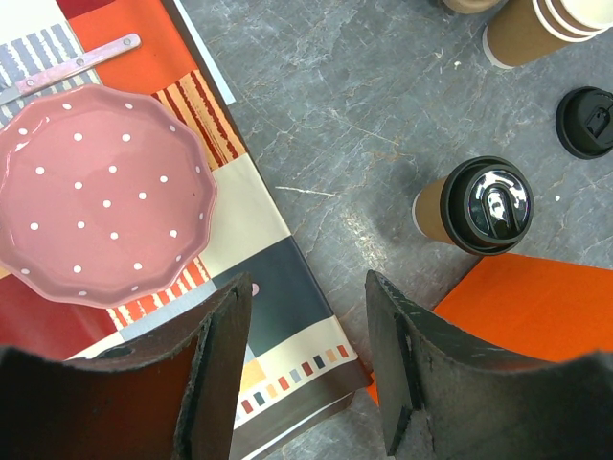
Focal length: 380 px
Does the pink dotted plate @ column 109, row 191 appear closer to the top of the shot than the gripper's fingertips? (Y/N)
Y
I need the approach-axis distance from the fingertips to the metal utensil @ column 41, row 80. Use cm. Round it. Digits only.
24
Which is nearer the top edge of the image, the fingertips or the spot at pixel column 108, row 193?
the spot at pixel column 108, row 193
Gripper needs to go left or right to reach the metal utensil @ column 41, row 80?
left
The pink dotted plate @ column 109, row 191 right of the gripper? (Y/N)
N
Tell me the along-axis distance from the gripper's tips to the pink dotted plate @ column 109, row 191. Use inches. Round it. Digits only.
7
